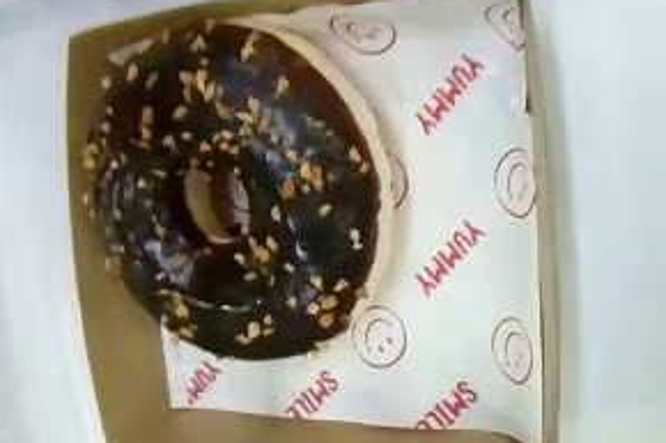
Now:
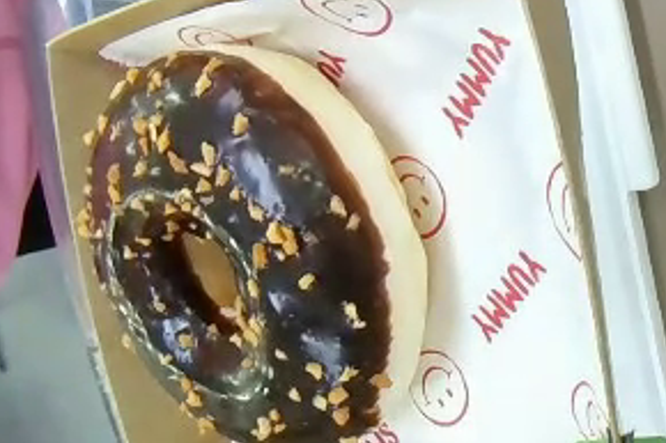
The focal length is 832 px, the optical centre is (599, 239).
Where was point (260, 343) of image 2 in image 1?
moved
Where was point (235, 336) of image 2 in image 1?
moved
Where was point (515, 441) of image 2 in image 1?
moved
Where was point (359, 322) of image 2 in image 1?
moved
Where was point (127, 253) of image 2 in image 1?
moved
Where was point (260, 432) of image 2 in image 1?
moved
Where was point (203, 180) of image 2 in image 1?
moved
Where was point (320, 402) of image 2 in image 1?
moved
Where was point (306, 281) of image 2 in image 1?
moved
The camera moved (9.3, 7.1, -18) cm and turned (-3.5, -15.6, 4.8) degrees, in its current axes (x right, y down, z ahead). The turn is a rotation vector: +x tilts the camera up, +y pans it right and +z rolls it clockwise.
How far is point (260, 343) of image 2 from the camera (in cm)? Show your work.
Match in image 1: it moved, so can't triangulate
Depth by eye ≈ 15.6 cm
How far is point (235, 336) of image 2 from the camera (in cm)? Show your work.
Match in image 1: it moved, so can't triangulate
Depth by eye ≈ 16.2 cm
